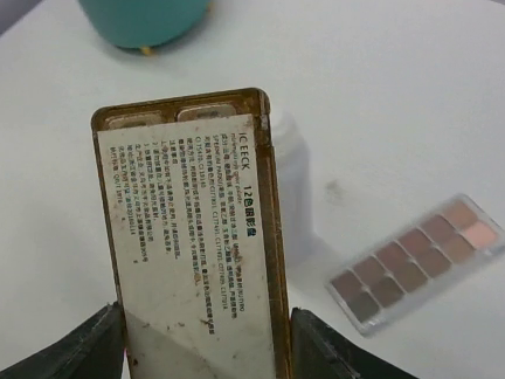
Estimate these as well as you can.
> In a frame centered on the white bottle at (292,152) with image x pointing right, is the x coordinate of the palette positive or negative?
Positive.
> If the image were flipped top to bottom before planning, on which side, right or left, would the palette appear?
Right.
